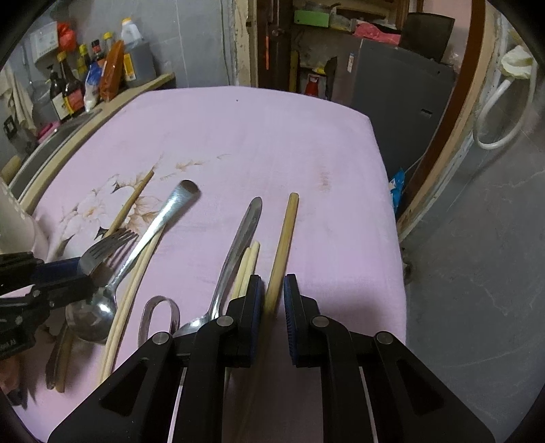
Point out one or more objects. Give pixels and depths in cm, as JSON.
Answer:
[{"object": "big spoon", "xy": [134, 254], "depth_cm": 13.7}, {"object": "thick wooden chopstick", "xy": [284, 238], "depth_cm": 14.0}]

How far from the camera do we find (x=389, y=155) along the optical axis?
3.054 ft

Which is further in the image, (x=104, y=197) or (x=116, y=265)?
(x=104, y=197)

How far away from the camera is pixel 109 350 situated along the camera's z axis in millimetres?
92

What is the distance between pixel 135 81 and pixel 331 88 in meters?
1.197

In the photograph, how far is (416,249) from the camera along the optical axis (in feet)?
2.680

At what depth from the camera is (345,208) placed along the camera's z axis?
6.27 inches

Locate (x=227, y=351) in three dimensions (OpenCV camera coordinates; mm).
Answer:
(-16, 45, 66)

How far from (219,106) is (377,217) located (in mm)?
254

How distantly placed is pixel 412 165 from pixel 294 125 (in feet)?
3.386

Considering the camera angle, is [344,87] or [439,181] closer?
[439,181]

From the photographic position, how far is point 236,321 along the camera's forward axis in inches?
3.17

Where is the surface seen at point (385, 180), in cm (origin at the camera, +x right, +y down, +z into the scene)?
(11.7, -4.8, 18.7)

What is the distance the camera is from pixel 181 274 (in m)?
0.130

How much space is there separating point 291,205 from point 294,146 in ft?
0.278

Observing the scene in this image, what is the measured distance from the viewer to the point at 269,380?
0.301 feet

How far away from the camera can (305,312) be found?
0.289 feet

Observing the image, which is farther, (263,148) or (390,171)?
(390,171)
